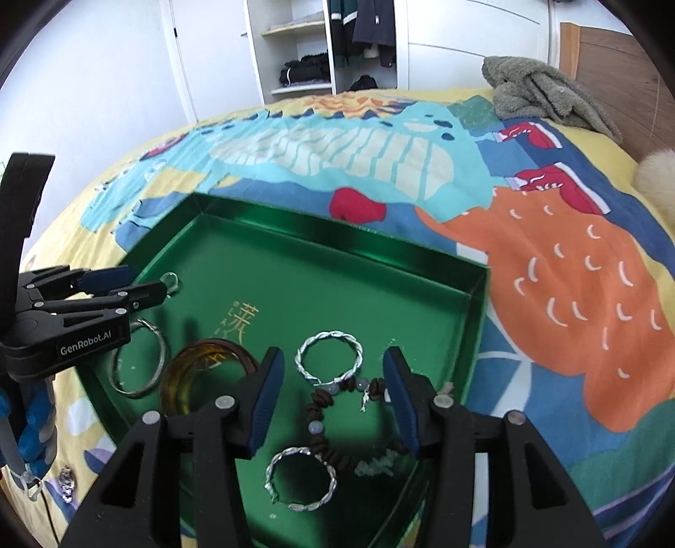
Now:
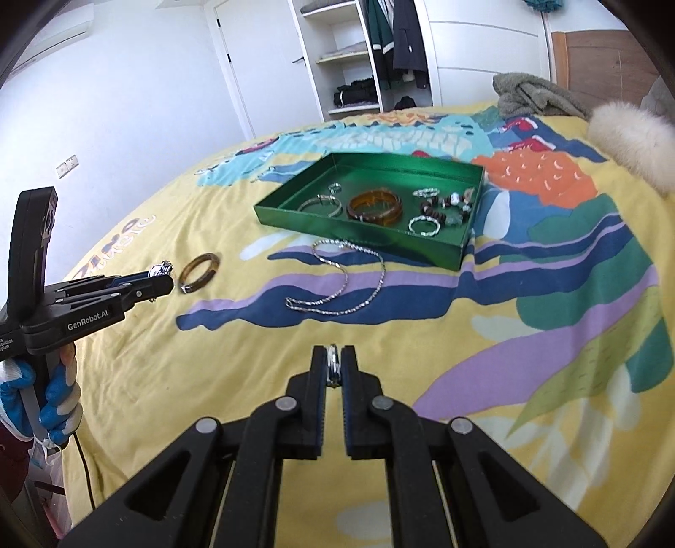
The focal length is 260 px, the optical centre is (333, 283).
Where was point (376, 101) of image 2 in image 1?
[328, 80]
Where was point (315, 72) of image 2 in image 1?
[259, 46]
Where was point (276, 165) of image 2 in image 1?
[147, 197]
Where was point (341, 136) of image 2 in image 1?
[250, 137]
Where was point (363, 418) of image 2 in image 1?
on the gripper
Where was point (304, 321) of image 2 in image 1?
out of view
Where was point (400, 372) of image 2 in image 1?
out of view
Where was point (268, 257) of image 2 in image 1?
[85, 452]
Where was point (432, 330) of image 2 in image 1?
out of view
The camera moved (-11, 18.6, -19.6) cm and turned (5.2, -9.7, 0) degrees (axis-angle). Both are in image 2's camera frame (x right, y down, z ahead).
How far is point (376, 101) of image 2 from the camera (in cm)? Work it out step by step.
In image 1: (328, 80)
Lens distortion: too large to triangulate
Estimated depth ≈ 136.2 cm
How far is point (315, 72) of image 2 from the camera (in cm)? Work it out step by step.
In image 1: (259, 46)
Lens distortion: too large to triangulate
Estimated depth ≈ 123.6 cm
